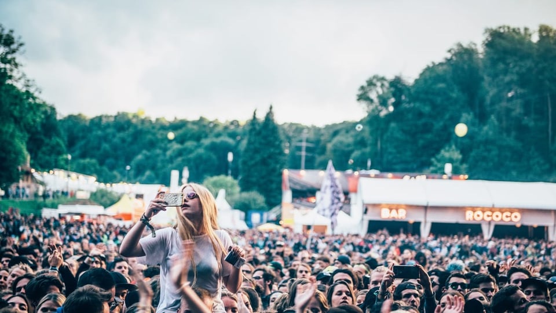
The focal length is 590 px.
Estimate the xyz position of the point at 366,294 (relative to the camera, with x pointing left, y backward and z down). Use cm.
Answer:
(-93, -618, 145)

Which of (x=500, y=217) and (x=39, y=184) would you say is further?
(x=39, y=184)

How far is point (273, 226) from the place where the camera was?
35625mm

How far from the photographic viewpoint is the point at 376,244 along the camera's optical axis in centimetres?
2548

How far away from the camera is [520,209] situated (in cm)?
3803

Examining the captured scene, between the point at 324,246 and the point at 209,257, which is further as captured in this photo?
the point at 324,246

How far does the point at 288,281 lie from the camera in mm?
7684

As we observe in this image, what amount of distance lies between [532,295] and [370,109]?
2792 inches

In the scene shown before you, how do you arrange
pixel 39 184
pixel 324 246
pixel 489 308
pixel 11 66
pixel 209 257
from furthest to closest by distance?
pixel 39 184, pixel 11 66, pixel 324 246, pixel 489 308, pixel 209 257

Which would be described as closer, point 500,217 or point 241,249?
point 241,249

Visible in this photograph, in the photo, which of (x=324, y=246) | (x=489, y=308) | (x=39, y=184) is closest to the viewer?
(x=489, y=308)

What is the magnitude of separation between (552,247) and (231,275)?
1041 inches

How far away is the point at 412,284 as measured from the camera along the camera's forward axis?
6.14 m

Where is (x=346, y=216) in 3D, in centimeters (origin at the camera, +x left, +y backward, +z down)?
(-390, -3369, 343)

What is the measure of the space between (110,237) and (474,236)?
24.0 metres

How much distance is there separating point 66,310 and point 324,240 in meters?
21.8

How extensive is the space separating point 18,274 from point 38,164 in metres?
54.8

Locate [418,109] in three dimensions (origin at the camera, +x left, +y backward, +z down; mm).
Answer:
(-17038, -71375, -5656)

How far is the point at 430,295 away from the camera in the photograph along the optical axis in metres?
5.45

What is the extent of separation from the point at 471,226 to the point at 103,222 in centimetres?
2527

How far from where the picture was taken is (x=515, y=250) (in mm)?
23000

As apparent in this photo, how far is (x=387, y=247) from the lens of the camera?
75.7ft

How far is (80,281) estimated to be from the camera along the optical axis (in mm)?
5883
